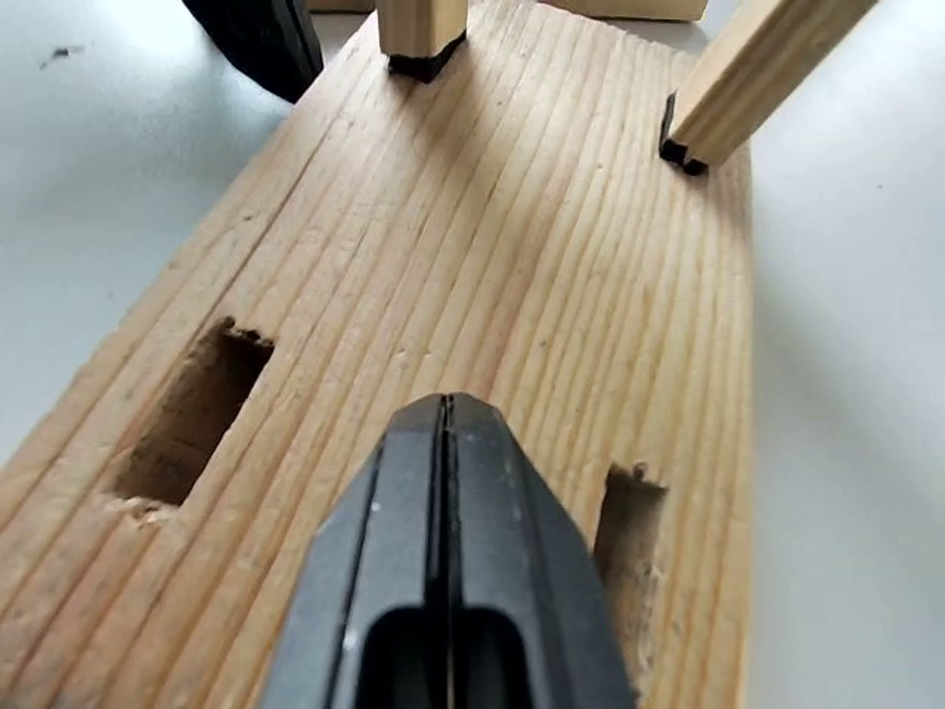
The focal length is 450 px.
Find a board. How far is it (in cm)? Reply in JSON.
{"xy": [480, 232], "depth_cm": 12.1}
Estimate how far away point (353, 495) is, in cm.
6.9
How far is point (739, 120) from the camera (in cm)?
13.0
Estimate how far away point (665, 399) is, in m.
0.107
